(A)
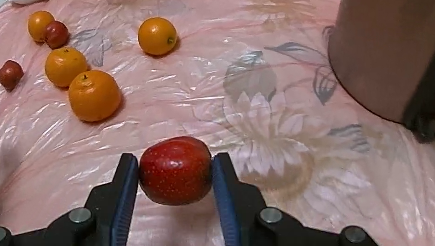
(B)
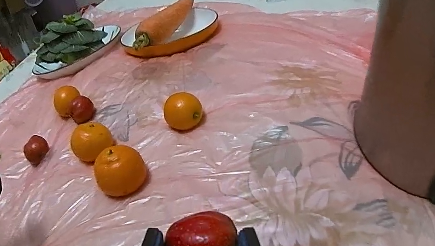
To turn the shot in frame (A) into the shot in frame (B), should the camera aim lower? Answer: no
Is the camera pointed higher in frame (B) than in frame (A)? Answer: yes
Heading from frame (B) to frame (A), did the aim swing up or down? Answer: down
